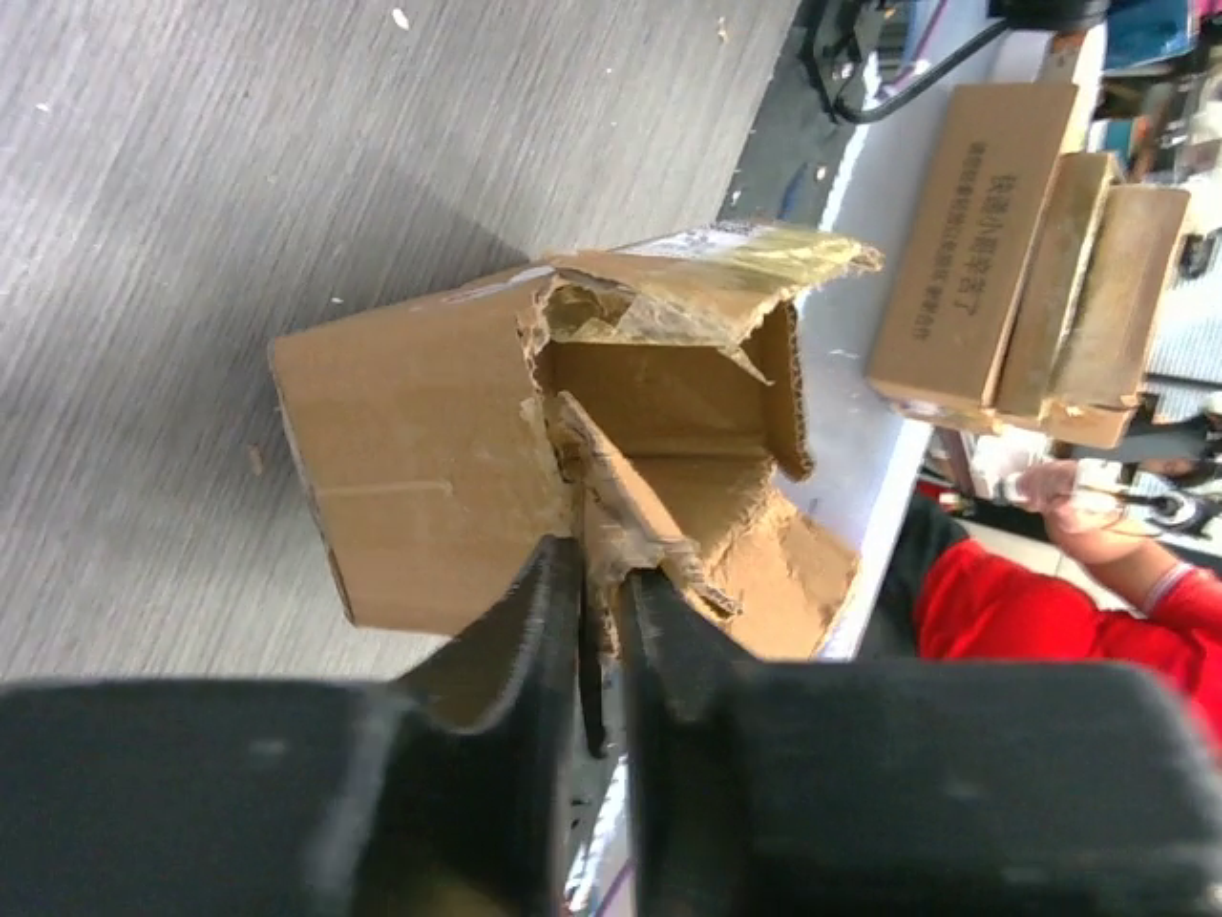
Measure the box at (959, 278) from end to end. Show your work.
Actual span ≈ 25.6 cm
Edges: (924, 403), (1015, 85)
Apparent span = √((1015 - 924)² + (403 - 85)²) = 331 px
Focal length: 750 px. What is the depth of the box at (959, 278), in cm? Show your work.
Depth = focal length × actual span / apparent span = 750 × 25.6 / 331 = 58.0 cm
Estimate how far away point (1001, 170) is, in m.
0.573
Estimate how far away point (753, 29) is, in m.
0.355
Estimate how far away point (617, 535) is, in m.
0.125
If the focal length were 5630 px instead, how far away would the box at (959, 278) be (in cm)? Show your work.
Depth = focal length × actual span / apparent span = 5630 × 25.6 / 331 = 435.4 cm
